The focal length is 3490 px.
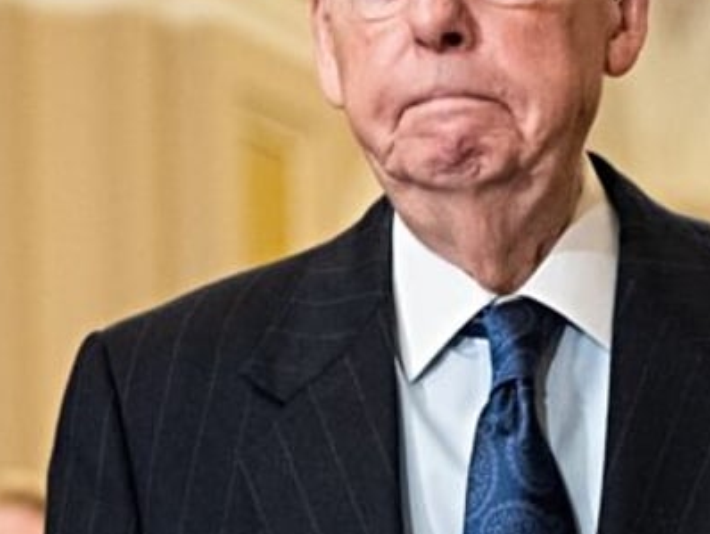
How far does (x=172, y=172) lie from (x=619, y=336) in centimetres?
825

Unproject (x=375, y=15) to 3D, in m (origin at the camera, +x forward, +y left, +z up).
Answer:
(2.62, -0.02, 0.19)

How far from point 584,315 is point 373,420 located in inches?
7.7

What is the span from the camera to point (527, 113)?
103 inches

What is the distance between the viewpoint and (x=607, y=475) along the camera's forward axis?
2537 millimetres

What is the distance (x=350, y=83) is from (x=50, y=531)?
0.40m

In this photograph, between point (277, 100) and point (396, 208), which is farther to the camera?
point (277, 100)

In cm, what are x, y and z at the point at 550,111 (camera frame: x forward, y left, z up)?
(263, -15, 12)

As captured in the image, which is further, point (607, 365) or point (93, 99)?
point (93, 99)

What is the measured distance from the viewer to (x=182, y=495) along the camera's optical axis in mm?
2620

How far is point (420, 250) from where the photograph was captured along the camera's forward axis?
106 inches

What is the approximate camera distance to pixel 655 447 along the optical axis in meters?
2.56

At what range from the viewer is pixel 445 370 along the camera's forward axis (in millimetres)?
2665

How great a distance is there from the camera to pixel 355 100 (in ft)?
8.61

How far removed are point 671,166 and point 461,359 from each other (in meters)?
12.6

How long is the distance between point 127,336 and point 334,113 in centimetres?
916

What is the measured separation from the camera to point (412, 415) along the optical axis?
2670 mm

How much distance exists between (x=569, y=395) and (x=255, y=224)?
867 centimetres

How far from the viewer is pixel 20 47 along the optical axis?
1058 centimetres

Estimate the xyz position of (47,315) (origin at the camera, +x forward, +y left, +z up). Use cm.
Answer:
(1044, 92, -14)

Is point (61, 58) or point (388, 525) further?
point (61, 58)
